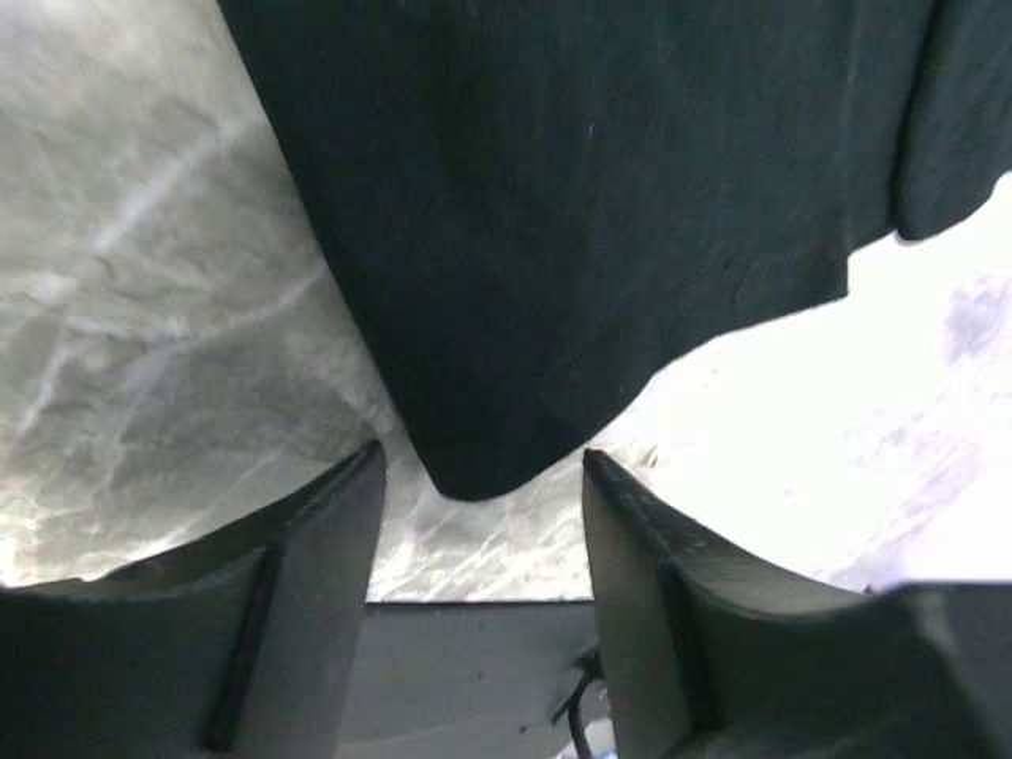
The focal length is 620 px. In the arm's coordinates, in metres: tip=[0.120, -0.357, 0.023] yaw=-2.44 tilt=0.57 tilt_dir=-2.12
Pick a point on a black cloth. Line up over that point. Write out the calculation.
Black cloth: pixel (560, 193)
Spot straight below the gripper: (469, 444)
Gap right in the image: about 0.023 m
Gap up in the image: about 0.059 m
Image right, in the arm's axes = (cos(yaw), sin(yaw)) = (cos(-2.44), sin(-2.44)) = (-0.764, -0.645)
Image up, in the arm's axes = (-sin(yaw), cos(yaw)) = (0.645, -0.764)
Move = gap right * image right + gap up * image up = 0.023 * (-0.764, -0.645) + 0.059 * (0.645, -0.764) = (0.020, -0.060) m
New position = tip + move = (0.120, -0.357) + (0.020, -0.060) = (0.140, -0.417) m
Distance to move = sqrt(0.020^2 + (-0.060)^2) = 0.063 m
Lined up to begin with (within 0.02 m)? 0.063 >= 0.02, so no
